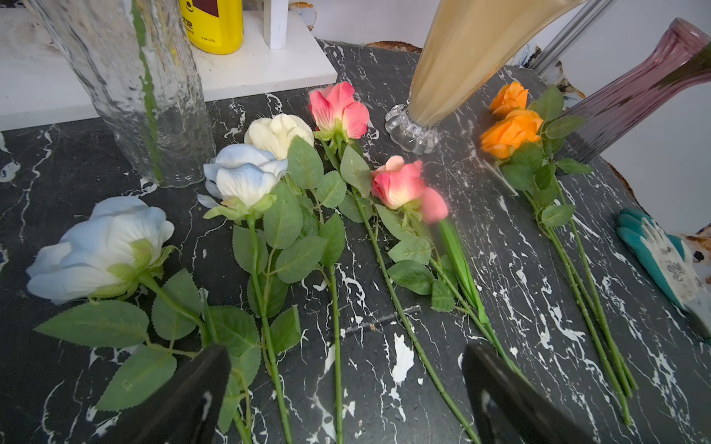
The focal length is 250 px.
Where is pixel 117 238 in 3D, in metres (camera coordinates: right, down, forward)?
(-0.168, 0.015, 0.181)

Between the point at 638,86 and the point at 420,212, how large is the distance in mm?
389

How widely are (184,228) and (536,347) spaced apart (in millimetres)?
419

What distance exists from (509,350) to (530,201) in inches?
9.56

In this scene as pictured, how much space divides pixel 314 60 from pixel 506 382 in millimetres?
425

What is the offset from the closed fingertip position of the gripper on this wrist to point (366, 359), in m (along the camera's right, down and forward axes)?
(0.018, 0.079, 0.146)

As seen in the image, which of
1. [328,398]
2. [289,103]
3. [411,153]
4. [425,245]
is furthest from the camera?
[411,153]

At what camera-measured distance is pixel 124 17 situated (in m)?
0.134

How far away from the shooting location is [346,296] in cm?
26.2

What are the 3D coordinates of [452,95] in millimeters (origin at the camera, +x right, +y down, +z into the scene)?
(130, -142, 309)

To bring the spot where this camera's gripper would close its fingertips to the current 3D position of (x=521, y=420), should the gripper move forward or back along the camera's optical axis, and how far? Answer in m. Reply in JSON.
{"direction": "back", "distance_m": 0.023}

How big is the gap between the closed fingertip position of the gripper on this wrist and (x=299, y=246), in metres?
0.146

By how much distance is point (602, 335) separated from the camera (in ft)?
1.120

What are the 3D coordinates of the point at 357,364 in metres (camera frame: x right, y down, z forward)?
(0.009, 0.132, 0.238)

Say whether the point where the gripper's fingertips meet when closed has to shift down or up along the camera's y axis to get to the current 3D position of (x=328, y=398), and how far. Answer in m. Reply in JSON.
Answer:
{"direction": "down", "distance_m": 0.100}

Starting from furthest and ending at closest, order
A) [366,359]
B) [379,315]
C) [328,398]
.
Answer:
[379,315], [366,359], [328,398]

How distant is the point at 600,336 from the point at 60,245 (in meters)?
0.579

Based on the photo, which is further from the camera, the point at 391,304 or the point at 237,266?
the point at 391,304

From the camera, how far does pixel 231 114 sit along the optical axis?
12.60 inches

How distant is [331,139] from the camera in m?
0.331

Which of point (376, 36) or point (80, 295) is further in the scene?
point (376, 36)

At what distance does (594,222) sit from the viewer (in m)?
0.449

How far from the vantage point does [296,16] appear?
41.9cm

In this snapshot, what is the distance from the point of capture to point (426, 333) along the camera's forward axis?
0.270m

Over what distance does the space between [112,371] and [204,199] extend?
0.142 metres

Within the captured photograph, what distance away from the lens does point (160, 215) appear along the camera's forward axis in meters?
0.207

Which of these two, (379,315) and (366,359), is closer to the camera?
(366,359)
